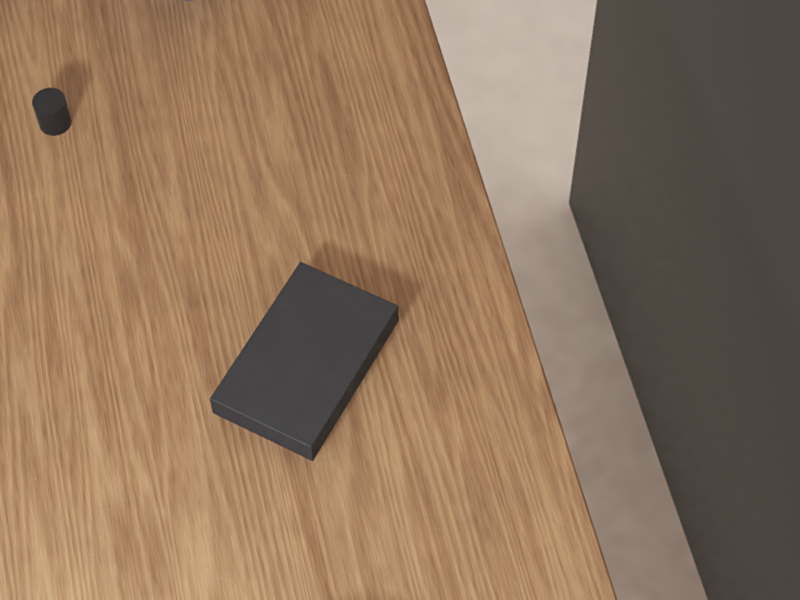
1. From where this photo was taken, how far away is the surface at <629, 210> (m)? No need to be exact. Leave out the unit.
2.2
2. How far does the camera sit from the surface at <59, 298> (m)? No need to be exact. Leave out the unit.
1.4
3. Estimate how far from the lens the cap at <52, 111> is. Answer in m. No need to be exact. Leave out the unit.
1.4
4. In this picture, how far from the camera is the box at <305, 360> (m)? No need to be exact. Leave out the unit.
1.3
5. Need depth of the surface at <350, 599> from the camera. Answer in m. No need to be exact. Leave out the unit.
1.2
